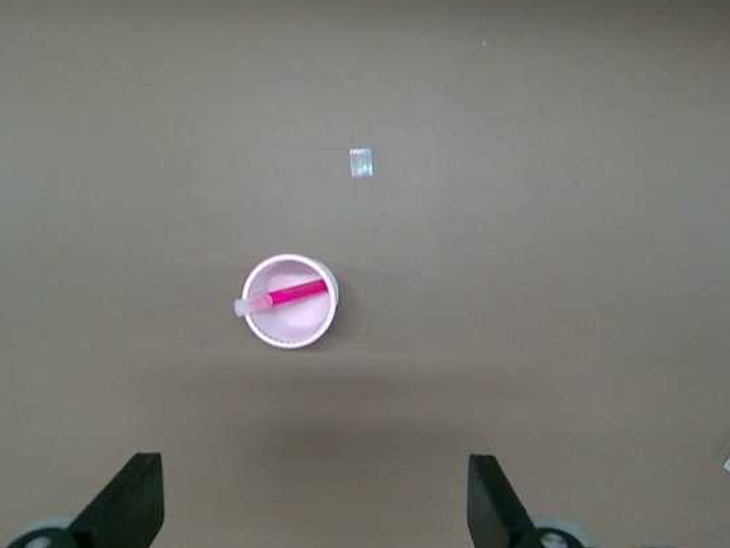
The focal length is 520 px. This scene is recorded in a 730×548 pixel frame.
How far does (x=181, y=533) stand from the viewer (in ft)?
1.984

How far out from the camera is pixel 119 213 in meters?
0.588

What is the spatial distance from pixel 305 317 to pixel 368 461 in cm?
18.3

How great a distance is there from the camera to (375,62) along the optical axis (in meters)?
0.578

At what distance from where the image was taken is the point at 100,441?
60.1 centimetres

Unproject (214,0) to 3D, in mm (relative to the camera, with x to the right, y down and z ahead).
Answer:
(-170, -310, 576)

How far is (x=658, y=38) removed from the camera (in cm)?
57.5

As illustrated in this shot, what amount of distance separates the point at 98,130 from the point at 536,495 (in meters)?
0.657

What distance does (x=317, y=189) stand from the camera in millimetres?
586

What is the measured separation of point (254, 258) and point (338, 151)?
0.154 meters

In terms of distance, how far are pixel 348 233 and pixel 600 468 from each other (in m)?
0.395

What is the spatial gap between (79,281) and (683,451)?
0.722 metres

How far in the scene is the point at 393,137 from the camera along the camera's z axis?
58.2 centimetres

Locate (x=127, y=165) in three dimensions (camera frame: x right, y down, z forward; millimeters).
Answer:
(-273, -125, 585)

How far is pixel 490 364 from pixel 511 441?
0.306 ft

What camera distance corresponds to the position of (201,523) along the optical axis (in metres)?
0.604

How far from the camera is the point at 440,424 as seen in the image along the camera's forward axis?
597mm

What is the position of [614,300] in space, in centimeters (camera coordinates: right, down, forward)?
(28.1, 2.9, 58.9)
